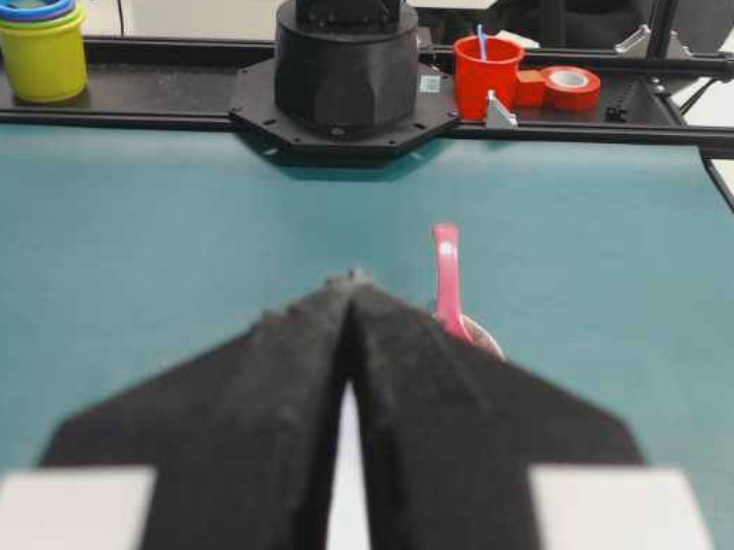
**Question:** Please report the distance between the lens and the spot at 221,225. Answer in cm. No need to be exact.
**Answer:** 68

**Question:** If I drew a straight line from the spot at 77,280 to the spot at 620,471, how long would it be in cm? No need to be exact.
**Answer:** 58

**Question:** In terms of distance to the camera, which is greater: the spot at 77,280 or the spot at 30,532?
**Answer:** spot at 77,280

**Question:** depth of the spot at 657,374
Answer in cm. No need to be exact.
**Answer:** 57

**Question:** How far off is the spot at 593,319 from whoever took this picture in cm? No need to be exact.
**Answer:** 61

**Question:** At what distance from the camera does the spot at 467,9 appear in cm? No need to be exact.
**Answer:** 147

